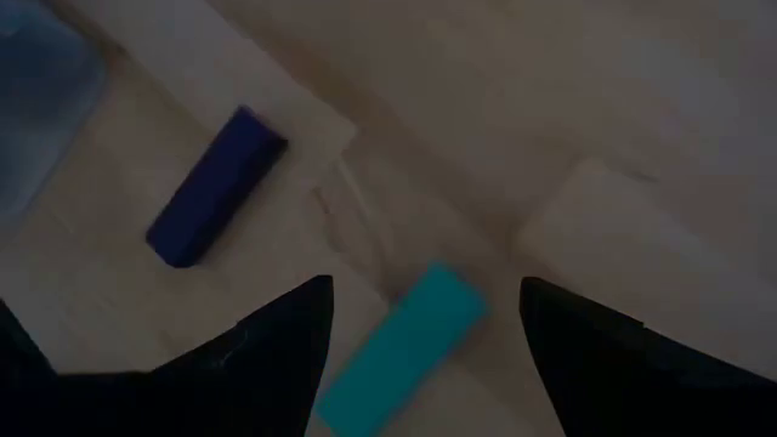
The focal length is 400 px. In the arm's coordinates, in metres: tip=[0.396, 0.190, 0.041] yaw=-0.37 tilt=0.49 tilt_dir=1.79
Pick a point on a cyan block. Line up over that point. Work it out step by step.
Cyan block: pixel (408, 340)
Where the gripper would land: (450, 275)
Offset right in the image ≈ -0.015 m
Offset up in the image ≈ -0.024 m
Image right, in the arm's axes = (cos(yaw), sin(yaw)) = (cos(-0.37), sin(-0.37)) = (0.932, -0.362)
Image up, in the arm's axes = (-sin(yaw), cos(yaw)) = (0.362, 0.932)
Move = offset right × image right + offset up × image up = -0.015 × (0.932, -0.362) + (-0.024) × (0.362, 0.932) = (-0.023, -0.017) m
Target = tip + move = (0.396, 0.190) + (-0.023, -0.017) = (0.373, 0.173) m
Distance to move = √((-0.023)² + (-0.017)²) = 0.029 m
Lined up to begin with (within 0.02 m)? 0.029 ≥ 0.02, so no
